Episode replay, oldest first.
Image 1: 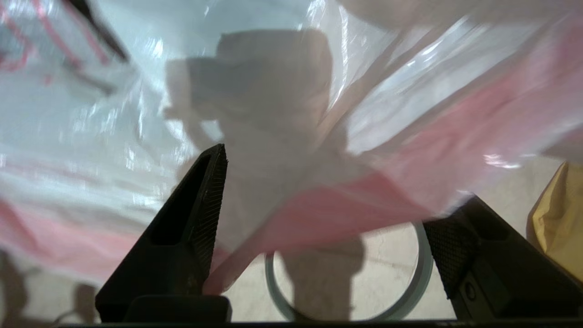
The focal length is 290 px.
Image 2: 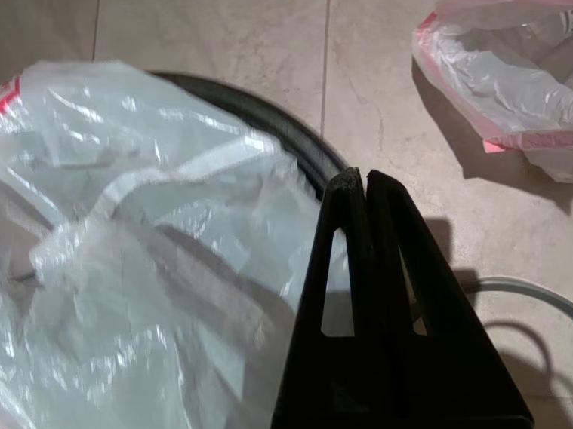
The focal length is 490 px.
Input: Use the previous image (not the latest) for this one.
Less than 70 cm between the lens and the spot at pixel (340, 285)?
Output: Yes.
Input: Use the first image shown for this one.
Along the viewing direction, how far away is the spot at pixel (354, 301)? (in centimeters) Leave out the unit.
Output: 46.2
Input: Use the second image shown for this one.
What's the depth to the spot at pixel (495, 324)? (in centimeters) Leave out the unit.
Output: 48.9
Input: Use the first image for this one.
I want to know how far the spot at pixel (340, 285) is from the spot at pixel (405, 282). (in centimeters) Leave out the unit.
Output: 10.5
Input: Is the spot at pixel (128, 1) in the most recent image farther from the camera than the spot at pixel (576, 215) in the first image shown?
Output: Yes.
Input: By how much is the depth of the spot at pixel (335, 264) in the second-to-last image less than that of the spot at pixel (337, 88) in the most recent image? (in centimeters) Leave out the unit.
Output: 9.9
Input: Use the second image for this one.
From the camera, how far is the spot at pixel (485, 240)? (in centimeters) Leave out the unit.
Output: 49.6
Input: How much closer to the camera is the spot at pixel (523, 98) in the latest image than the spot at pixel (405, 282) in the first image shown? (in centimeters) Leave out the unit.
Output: 7.8
